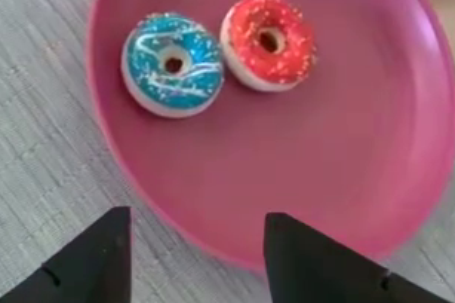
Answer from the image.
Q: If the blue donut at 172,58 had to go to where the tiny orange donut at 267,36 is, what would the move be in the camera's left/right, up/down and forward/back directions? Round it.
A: 5 centimetres right / 1 centimetre up / 1 centimetre forward.
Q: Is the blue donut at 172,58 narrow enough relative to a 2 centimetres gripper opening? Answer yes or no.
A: No.
